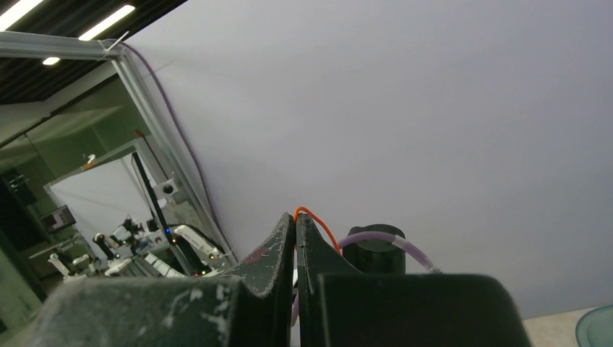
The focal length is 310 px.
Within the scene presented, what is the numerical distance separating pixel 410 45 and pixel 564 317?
65.2 centimetres

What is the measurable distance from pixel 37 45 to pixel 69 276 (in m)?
2.839

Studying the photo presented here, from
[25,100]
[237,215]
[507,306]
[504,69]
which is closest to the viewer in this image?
[507,306]

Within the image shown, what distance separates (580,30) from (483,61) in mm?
156

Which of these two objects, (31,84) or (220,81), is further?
(31,84)

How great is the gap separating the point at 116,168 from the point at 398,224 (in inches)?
132.49

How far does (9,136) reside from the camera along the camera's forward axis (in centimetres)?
391.3

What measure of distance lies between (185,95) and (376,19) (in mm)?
458

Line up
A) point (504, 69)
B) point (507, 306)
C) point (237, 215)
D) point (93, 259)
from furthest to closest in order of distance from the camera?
1. point (93, 259)
2. point (237, 215)
3. point (504, 69)
4. point (507, 306)

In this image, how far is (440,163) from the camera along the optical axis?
2.177 feet

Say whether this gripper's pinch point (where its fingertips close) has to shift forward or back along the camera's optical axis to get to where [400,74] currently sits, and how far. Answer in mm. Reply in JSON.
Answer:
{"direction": "forward", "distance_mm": 474}

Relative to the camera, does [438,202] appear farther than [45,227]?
No

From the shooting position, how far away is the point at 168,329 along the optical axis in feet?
0.099

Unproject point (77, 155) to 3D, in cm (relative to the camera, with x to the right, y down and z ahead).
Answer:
(-299.9, -27.0, 404.8)

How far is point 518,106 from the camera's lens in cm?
59.9

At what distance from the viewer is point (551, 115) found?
0.592 meters

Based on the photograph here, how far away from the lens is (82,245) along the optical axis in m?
2.989

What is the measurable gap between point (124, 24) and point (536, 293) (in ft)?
12.213

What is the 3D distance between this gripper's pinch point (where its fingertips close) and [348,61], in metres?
0.556

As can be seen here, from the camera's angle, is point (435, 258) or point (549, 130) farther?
point (435, 258)

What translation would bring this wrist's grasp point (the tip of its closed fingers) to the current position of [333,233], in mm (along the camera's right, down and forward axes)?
(69, 119, 612)

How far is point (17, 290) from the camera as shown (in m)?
3.911

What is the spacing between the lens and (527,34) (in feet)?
1.831

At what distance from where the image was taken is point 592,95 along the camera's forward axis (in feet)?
1.867

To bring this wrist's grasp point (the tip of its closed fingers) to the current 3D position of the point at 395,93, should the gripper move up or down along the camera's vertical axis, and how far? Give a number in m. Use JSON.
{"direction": "up", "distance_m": 0.188}

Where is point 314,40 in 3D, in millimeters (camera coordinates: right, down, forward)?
(16, -277, 636)

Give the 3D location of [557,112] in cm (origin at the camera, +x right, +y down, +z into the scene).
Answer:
(47.9, -12.1, 58.9)
